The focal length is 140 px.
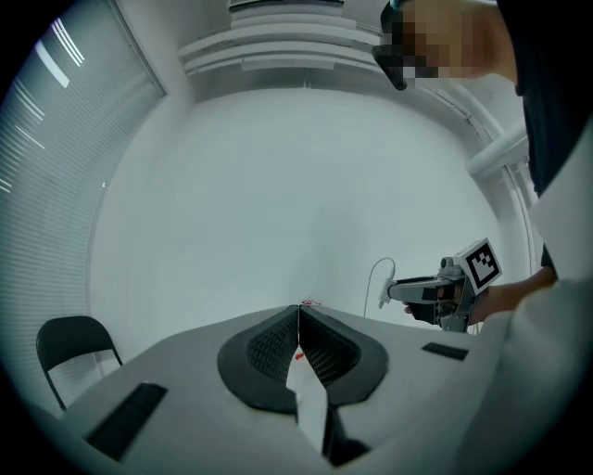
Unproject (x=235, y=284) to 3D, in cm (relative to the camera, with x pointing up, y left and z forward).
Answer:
(-19.7, 25.6, 53.6)

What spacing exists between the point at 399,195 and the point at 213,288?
3.373 ft

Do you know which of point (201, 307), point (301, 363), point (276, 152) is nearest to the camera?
point (301, 363)

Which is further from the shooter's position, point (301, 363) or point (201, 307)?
point (201, 307)

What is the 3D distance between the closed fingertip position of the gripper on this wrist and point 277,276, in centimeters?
45.8

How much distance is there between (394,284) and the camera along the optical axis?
203mm

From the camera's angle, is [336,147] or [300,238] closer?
[300,238]

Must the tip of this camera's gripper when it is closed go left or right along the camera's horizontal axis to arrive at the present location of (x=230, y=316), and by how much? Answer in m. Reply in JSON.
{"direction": "left", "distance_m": 0.288}

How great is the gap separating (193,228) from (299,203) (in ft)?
1.745

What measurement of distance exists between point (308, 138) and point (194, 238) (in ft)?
2.716

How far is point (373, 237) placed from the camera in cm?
58.9

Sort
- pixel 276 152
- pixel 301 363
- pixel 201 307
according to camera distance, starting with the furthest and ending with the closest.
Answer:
1. pixel 276 152
2. pixel 201 307
3. pixel 301 363

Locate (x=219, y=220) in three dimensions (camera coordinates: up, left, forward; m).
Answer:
(0.077, 0.368, 0.603)

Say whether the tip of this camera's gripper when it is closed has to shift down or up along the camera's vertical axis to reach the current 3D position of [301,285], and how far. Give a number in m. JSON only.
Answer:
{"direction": "down", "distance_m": 0.140}

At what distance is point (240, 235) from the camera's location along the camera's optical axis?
58.7 centimetres

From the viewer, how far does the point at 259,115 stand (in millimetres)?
800

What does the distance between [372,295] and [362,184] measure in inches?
21.11

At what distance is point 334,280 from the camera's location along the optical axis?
0.543 m

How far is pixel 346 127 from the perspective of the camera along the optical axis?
0.770 meters

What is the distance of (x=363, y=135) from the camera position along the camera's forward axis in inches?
29.73

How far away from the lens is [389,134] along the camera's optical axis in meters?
0.779

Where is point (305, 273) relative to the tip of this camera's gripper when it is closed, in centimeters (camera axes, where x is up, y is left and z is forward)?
(-9.3, -2.2, 44.1)

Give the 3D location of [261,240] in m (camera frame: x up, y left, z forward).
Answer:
(-0.017, 0.153, 0.582)

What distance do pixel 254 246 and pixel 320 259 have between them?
281mm

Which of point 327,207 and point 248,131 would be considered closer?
point 327,207

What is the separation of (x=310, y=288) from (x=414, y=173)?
0.943m

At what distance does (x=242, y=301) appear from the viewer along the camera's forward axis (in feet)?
1.703
